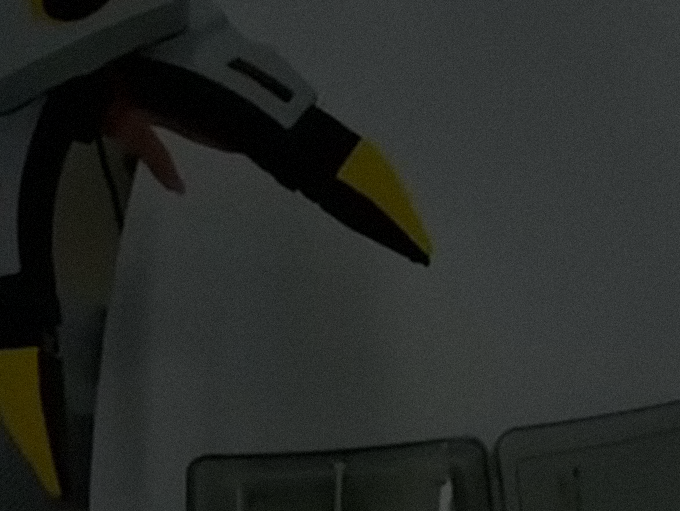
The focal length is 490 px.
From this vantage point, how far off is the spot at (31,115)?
The spot at (31,115) sits about 5.2 in away.
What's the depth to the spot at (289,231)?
It's about 11.1 in away.
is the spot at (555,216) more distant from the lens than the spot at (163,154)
yes
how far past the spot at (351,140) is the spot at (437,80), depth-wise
About 6.7 in further away.
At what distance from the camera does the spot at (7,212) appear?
Somewhere near 5.0 in.
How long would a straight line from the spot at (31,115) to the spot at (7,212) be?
That's roughly 1.3 in.
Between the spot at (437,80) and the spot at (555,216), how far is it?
roughly 5.6 in
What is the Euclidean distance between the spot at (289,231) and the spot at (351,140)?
approx 4.7 in
